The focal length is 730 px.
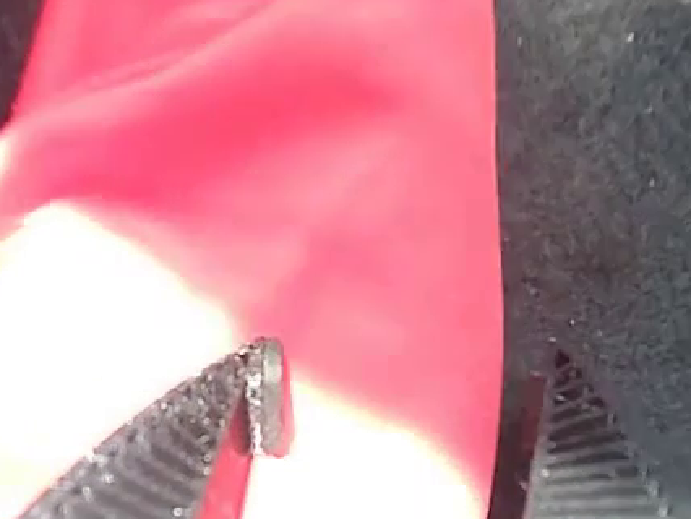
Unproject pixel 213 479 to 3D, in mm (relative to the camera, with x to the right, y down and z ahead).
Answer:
(-18, 30, 101)

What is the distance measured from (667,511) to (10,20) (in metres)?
0.162

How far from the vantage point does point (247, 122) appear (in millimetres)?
143

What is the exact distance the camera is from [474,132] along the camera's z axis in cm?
14.5

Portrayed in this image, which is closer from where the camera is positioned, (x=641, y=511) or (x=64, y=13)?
(x=641, y=511)

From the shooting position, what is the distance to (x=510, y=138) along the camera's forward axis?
5.95 inches

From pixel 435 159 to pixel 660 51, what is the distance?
0.167 feet

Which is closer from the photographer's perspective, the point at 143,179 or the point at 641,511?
the point at 641,511

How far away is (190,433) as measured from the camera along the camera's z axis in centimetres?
10.8

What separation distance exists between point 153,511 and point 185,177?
72mm

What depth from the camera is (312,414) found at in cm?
13.3

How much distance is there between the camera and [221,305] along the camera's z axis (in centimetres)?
14.0

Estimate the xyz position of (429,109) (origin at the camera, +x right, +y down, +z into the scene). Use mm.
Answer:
(16, -29, 142)

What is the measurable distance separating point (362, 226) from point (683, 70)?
2.80 inches

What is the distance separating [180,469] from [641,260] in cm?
9.8

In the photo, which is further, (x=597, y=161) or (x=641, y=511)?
(x=597, y=161)

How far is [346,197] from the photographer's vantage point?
0.141 metres

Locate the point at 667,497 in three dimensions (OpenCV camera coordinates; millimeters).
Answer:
(40, 29, 95)

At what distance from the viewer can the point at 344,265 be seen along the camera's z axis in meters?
0.139

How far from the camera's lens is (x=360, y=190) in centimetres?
14.1

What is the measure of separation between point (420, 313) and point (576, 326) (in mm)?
34
